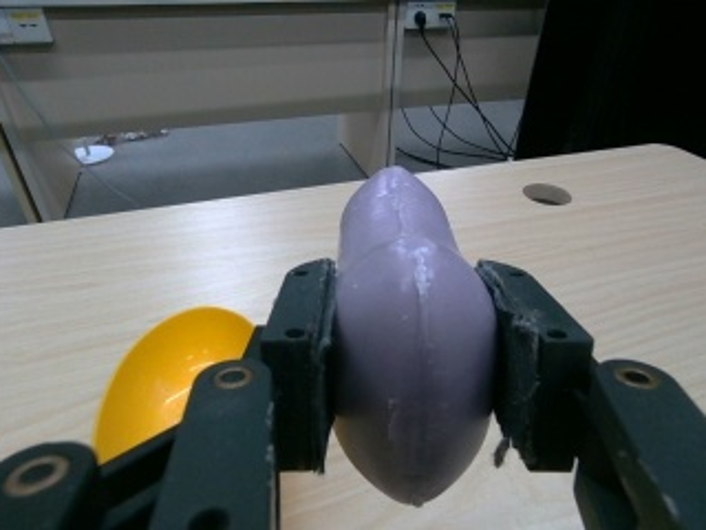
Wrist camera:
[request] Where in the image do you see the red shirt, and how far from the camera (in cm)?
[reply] This image doesn't seem to have a red shirt in it.
[request] Where in the image do you see the orange-yellow bowl, and how far from the camera (in cm)?
[reply] column 164, row 367, 23.5 centimeters
